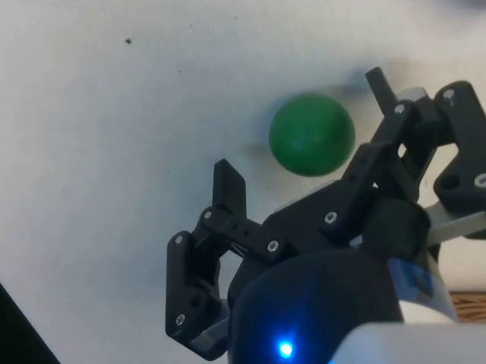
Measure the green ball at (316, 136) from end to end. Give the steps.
Actual size ≈ 4.2 cm
Opposite edges: (271, 123), (352, 147)
Size in the image = √((352 - 271)² + (147 - 123)²) = 84 px
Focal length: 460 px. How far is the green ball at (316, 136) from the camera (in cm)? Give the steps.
Distance = focal length · actual size / size in the image = 460 · 4.2 / 84 = 23.0 cm
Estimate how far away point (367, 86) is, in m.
0.244
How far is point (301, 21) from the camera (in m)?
0.225
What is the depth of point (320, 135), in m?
0.221
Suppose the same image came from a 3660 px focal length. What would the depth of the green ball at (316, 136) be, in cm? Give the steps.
Distance = focal length · actual size / size in the image = 3660 · 4.2 / 84 = 183.0 cm
